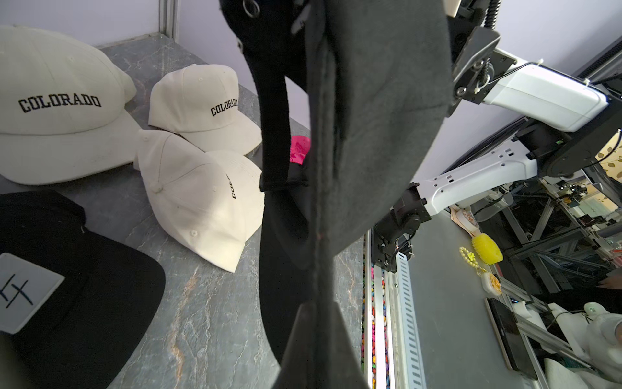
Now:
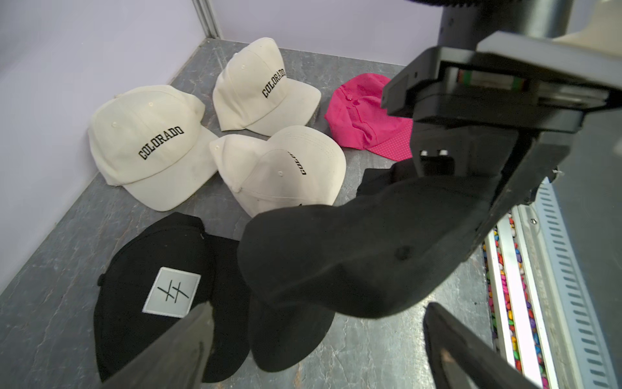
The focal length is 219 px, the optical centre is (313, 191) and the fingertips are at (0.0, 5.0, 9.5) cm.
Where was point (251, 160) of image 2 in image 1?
[184, 165]
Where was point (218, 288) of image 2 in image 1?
[85, 301]
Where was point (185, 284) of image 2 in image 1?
[35, 284]
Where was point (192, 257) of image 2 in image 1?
[60, 252]
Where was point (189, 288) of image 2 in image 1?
[39, 291]
